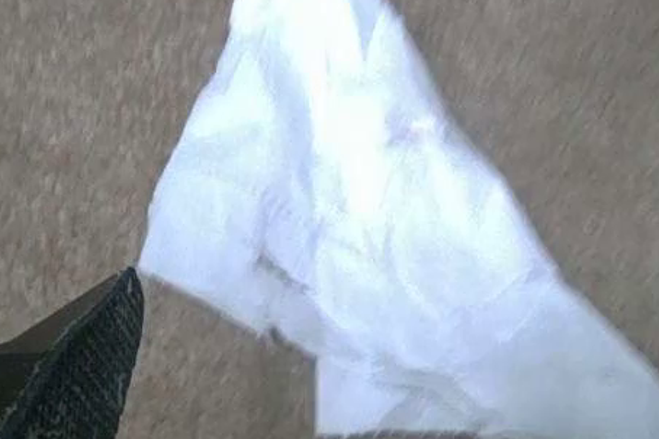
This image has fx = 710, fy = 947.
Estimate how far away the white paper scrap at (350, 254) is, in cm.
16.9
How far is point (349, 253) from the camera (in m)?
0.177
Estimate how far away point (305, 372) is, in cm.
17.7
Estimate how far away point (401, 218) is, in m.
0.180
